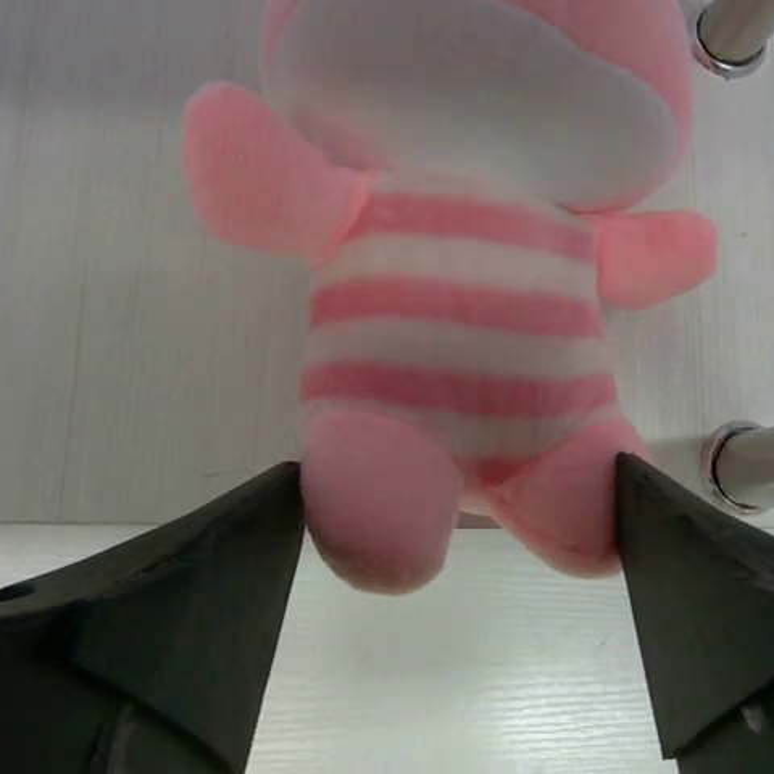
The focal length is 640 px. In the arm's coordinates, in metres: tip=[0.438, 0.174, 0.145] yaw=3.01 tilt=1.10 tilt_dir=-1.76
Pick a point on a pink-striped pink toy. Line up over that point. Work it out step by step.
Pink-striped pink toy: pixel (453, 153)
Going straight down, the gripper lands at: (457, 473)
Offset right in the image ≈ -0.003 m
Offset up in the image ≈ 0.066 m
Image right, in the arm's axes = (cos(yaw), sin(yaw)) = (cos(3.01), sin(3.01)) = (-0.991, 0.131)
Image up, in the arm's axes = (-sin(yaw), cos(yaw)) = (-0.131, -0.991)
Move = offset right × image right + offset up × image up = -0.003 × (-0.991, 0.131) + 0.066 × (-0.131, -0.991) = (-0.006, -0.066) m
Goal = tip + move = (0.438, 0.174) + (-0.006, -0.066) = (0.432, 0.108) m
Length of the move = √((-0.006)² + (-0.066)²) = 0.066 m
Lined up before the move (within 0.02 m)? 0.066 ≥ 0.02, so no
